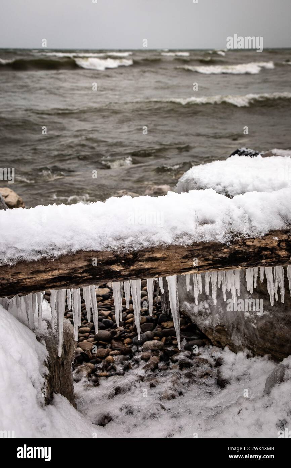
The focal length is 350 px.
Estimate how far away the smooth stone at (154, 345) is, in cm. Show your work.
Opposite edges: (141, 348), (163, 343)
Actual size ≈ 24.9 cm
Apparent size = √((163 − 141)² + (348 − 343)²) = 23 px
Depth = focal length × actual size ÷ apparent size = 350 × 24.9 ÷ 23 = 378.9 cm
